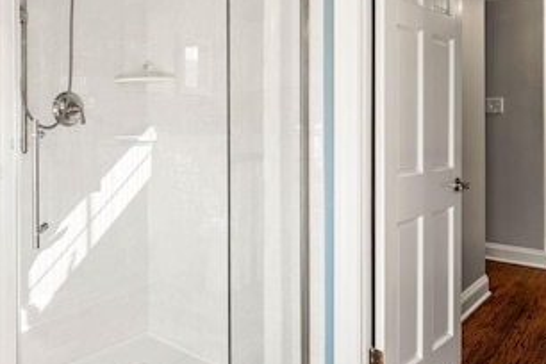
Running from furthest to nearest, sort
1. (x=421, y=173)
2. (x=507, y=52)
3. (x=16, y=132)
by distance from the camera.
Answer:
(x=507, y=52) > (x=421, y=173) > (x=16, y=132)

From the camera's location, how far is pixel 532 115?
4.99 metres

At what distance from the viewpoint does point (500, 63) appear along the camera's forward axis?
5.10 m

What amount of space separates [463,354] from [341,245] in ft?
4.58

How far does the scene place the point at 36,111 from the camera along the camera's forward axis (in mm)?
1769

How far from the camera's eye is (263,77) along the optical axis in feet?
6.82

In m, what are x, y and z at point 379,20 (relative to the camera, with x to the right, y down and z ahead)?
(0.40, -0.64, 2.12)

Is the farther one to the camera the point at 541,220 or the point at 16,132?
the point at 541,220

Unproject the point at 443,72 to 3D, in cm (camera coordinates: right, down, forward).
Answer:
(77, -53, 264)

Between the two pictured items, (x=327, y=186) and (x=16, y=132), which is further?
(x=327, y=186)

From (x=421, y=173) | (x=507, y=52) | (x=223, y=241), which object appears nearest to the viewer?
(x=223, y=241)

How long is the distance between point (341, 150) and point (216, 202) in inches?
20.9

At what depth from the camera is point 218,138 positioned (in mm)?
1997

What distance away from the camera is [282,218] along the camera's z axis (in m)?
2.25

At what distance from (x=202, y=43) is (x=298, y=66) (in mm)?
427

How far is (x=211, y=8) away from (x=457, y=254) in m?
1.75

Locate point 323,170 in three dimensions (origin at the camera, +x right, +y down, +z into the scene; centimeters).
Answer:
(19, -6, 224)

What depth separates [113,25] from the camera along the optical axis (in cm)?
193

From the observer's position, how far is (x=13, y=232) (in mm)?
1810

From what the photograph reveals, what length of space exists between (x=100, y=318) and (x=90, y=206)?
488 millimetres

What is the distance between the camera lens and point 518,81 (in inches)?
197

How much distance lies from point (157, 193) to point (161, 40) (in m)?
0.64

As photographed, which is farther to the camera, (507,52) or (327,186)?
(507,52)
